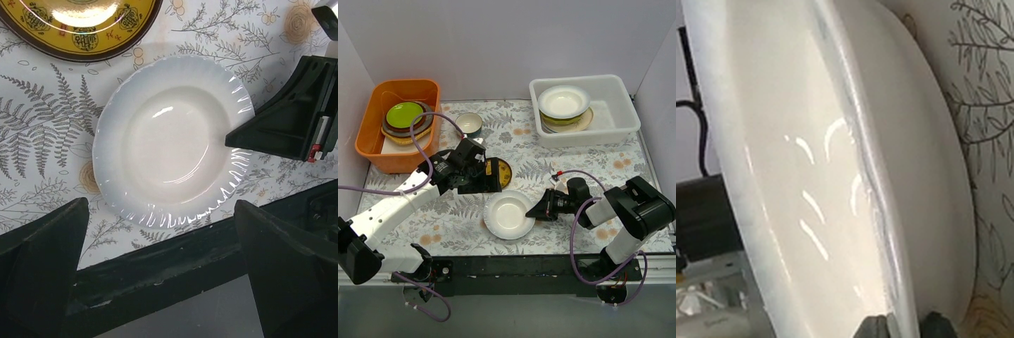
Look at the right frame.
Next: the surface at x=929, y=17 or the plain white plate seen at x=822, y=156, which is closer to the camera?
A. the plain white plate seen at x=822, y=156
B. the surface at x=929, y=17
B
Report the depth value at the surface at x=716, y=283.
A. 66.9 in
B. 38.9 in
B
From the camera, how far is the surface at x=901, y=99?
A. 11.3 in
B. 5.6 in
B
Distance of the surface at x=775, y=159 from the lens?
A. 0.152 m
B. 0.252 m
B
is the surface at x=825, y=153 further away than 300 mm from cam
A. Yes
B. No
B
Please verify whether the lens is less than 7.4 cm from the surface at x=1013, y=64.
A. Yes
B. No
B
